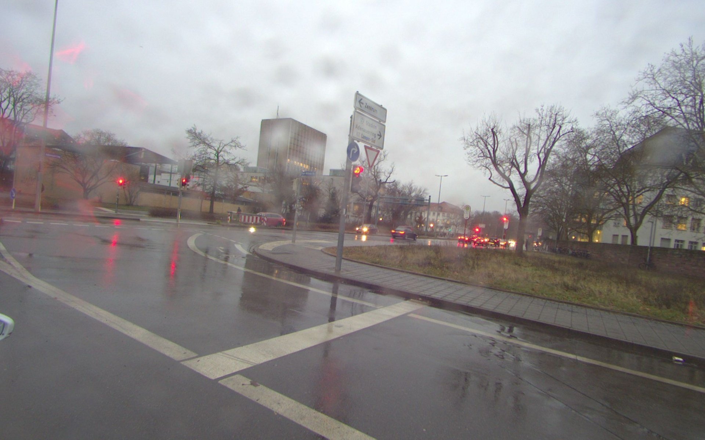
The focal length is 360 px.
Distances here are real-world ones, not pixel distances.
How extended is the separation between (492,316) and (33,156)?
42.8 ft

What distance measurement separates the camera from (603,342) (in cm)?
682

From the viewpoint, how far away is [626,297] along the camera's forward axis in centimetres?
1061

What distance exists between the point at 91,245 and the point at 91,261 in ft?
9.84

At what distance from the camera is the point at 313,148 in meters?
11.2

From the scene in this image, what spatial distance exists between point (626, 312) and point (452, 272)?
16.5 feet

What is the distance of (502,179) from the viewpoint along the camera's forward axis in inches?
971

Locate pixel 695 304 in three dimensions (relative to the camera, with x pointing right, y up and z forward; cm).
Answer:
(1040, -221, 1105)

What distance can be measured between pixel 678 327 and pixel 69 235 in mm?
16379

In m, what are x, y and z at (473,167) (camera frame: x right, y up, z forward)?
(8.24, 4.13, 24.99)

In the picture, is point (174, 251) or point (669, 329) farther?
point (174, 251)

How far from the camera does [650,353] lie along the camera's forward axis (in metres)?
6.47

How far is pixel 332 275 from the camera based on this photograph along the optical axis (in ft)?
33.8

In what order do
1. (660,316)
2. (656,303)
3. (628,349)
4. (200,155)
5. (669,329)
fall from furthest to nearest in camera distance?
(200,155) → (656,303) → (660,316) → (669,329) → (628,349)

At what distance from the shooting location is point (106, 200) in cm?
5016

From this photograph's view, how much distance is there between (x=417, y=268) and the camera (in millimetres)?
12606

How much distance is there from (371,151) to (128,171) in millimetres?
42540

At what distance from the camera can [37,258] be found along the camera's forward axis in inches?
414

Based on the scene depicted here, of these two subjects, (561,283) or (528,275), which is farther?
(528,275)

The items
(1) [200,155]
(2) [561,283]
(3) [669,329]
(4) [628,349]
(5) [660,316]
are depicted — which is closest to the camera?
(4) [628,349]

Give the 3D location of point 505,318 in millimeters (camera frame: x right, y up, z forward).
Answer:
(3235, -1829, 7753)

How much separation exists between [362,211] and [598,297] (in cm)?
5812

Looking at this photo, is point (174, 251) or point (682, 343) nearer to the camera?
point (682, 343)
